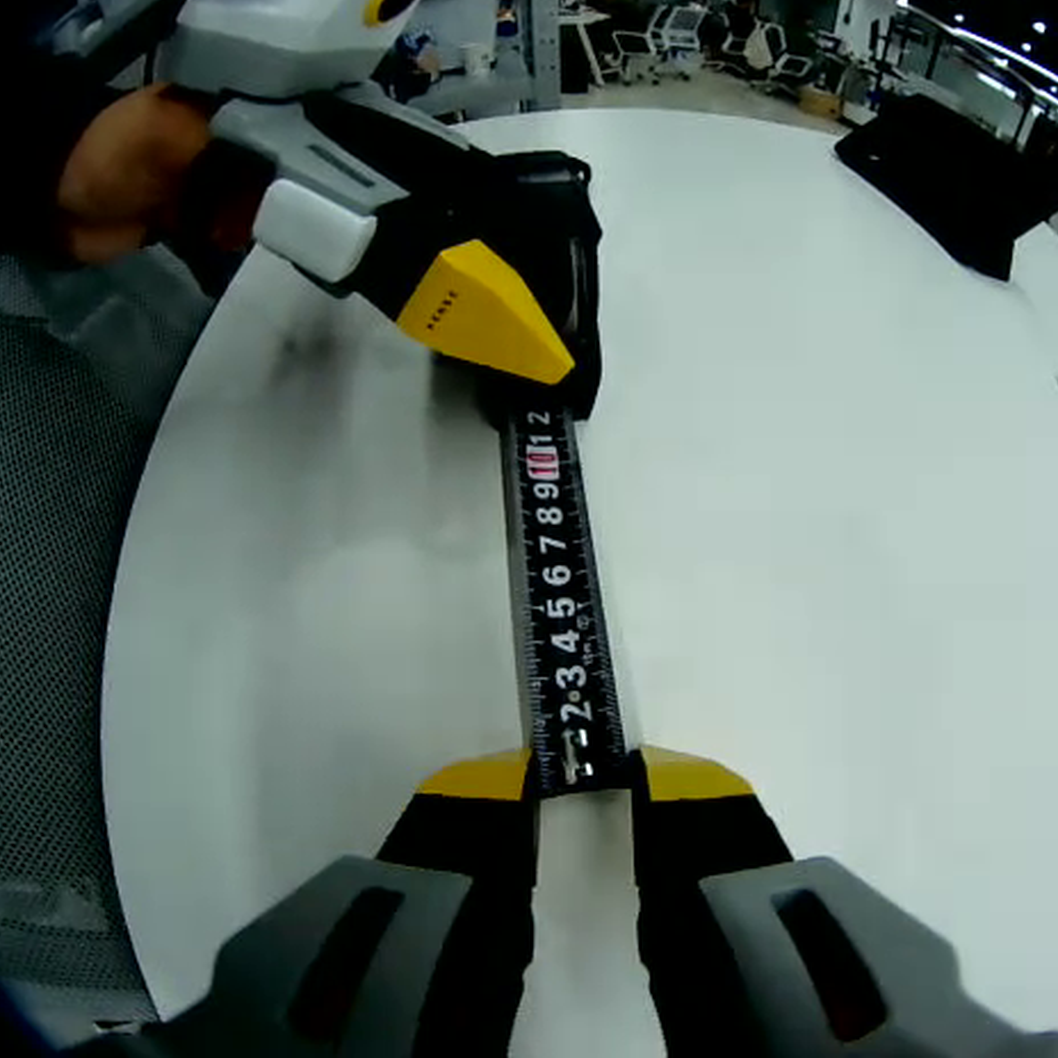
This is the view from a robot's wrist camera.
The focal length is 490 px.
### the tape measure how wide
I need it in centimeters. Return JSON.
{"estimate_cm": 2.3}

